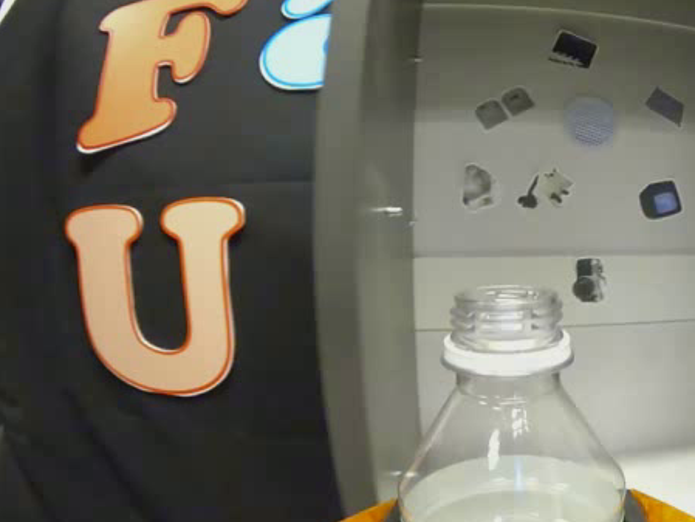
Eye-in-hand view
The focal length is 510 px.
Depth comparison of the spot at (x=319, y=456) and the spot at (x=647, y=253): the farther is the spot at (x=319, y=456).
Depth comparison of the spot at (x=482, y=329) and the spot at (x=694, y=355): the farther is the spot at (x=694, y=355).
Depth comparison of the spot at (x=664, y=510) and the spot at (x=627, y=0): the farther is the spot at (x=627, y=0).
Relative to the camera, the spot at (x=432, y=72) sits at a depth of 46.3 centimeters.
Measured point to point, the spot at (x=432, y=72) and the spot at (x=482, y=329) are 42.3 centimeters apart.
